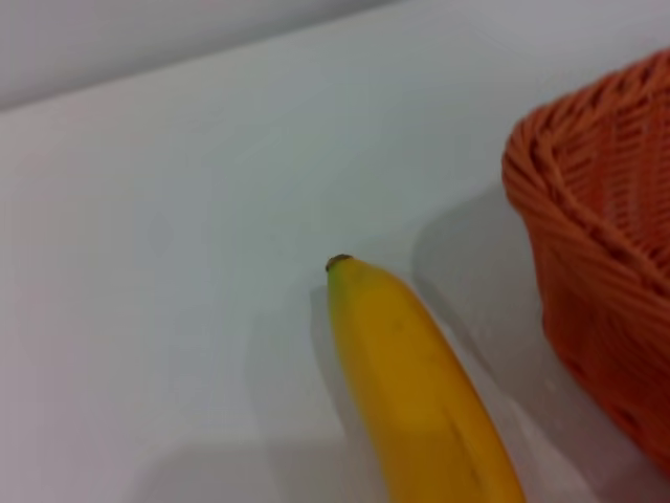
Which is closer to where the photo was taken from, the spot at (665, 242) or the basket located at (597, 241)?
basket located at (597, 241)

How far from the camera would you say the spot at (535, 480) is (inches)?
9.4

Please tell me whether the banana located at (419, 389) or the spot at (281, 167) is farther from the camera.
spot at (281, 167)

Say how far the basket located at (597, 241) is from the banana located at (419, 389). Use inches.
2.8

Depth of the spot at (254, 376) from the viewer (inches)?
10.3

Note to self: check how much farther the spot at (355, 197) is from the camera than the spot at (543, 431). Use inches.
2.8

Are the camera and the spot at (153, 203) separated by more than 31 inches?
no

